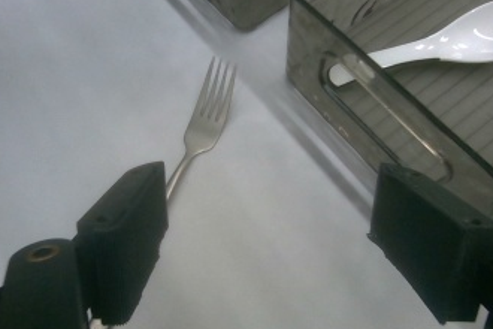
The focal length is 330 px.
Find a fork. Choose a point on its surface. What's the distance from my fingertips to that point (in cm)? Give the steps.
Where the fingertips would meet: pixel (265, 179), depth ≈ 11.2 cm
Fork: pixel (203, 130), depth ≈ 22.1 cm
Ahead = object depth − fingertip depth = 22.1 − 11.2 = 10.9 cm
Right of the fingertips ≈ -3.3 cm
Down from the fingertips ≈ -2.6 cm
Distance = √(ahead² + right² + down²) = √(10.9² + (-3.3)² + (-2.6)²) = 11.7 cm
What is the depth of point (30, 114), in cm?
23.9
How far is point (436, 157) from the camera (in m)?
0.141
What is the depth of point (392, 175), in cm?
8.6
